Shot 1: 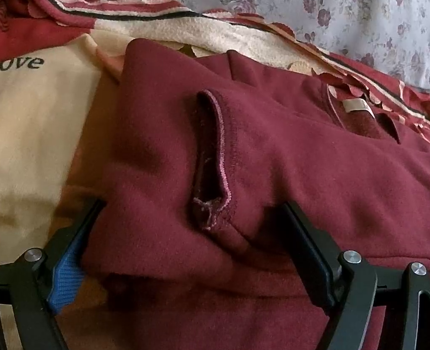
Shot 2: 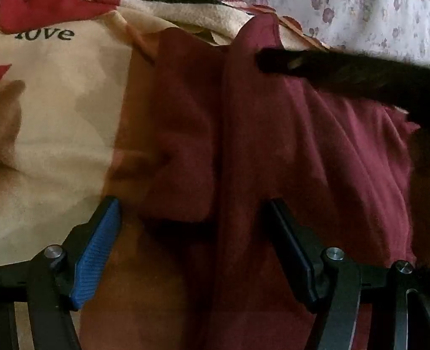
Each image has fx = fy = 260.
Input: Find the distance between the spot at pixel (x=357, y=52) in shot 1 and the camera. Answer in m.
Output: About 0.267 m.
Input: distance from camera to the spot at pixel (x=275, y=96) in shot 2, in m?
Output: It's about 0.144 m away.
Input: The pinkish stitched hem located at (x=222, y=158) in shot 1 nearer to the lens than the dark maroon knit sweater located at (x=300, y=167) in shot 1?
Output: yes
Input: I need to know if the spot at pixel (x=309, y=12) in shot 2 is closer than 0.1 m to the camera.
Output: no
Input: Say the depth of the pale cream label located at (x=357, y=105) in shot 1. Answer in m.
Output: Its depth is about 0.237 m.
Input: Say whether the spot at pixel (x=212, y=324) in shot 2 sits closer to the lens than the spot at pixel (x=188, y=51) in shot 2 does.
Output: yes
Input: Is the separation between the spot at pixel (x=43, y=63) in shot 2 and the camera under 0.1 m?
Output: no
